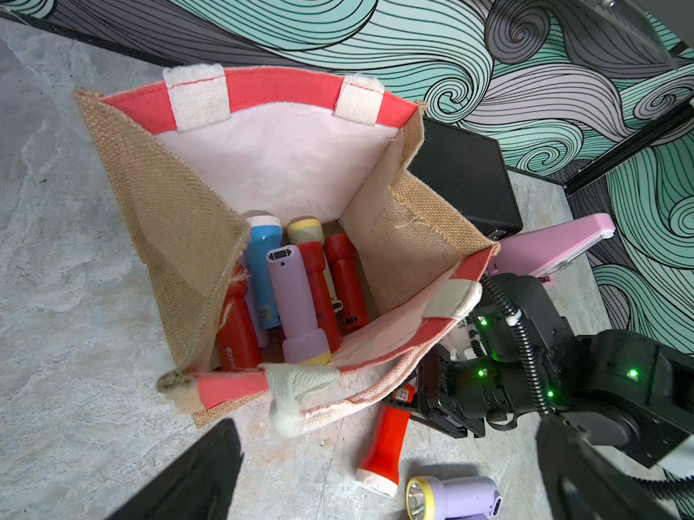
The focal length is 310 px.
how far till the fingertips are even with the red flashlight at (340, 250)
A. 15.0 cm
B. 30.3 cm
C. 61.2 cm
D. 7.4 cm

B

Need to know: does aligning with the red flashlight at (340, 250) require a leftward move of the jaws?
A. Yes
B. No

A

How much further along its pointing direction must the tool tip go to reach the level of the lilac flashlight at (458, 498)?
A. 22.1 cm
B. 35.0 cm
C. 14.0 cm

C

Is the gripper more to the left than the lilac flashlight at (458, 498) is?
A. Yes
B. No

A

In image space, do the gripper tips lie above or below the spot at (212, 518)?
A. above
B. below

A

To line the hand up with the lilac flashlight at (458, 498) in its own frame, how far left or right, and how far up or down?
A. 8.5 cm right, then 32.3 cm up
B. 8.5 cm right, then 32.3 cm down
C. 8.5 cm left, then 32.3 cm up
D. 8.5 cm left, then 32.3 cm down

B

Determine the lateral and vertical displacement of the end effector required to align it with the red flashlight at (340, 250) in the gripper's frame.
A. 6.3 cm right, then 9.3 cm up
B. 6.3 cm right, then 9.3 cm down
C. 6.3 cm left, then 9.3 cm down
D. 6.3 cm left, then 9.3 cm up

C

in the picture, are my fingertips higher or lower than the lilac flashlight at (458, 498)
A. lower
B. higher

B

